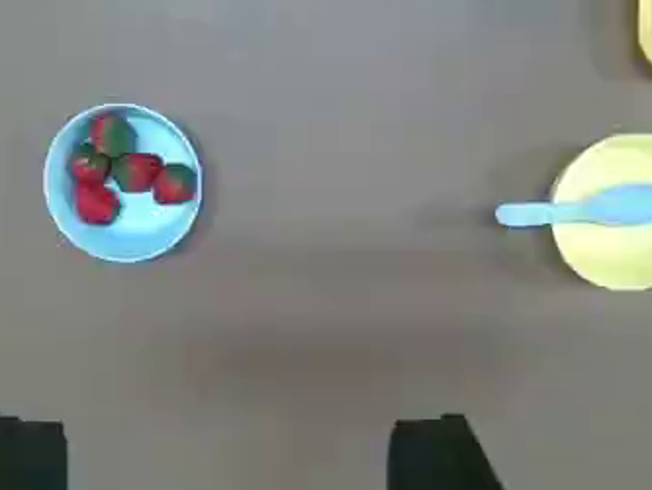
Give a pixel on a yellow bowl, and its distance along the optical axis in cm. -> (633, 261), 60.4 centimetres
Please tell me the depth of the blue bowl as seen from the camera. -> 56.4 centimetres
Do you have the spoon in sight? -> yes
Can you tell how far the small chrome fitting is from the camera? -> not visible
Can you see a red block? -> no
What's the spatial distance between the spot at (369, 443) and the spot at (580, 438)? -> 17.8 centimetres
